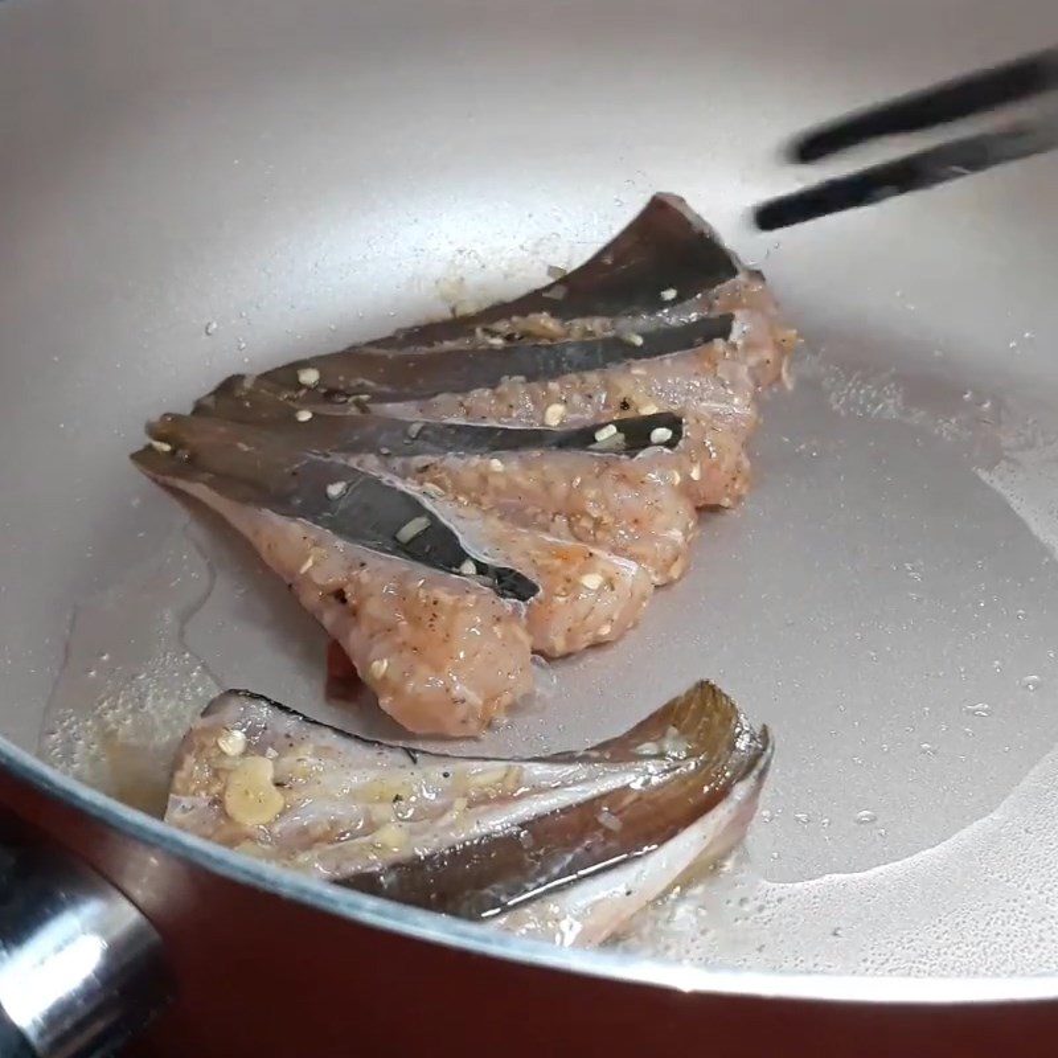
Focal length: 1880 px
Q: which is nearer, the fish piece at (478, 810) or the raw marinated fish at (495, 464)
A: the fish piece
